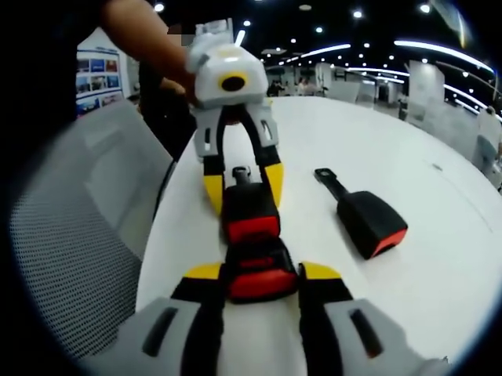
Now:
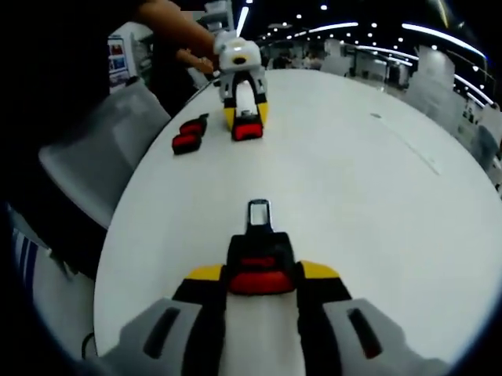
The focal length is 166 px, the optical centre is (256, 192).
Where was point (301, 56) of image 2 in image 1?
[293, 82]
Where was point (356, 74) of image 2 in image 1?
[346, 97]
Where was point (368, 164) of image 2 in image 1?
[468, 252]
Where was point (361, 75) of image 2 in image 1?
[351, 97]
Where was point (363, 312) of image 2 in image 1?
on the gripper
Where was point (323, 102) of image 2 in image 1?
[384, 148]
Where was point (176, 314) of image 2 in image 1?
on the gripper
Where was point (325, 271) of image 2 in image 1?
on the gripper
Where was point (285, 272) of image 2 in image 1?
on the gripper
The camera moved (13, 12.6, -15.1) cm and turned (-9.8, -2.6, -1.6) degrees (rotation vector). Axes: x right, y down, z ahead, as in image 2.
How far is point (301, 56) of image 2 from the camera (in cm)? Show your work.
In image 1: (293, 82)
Lens distortion: too large to triangulate
Depth ≈ 424.2 cm
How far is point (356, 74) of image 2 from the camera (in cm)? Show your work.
In image 1: (346, 97)
Lens distortion: too large to triangulate
Depth ≈ 384.5 cm
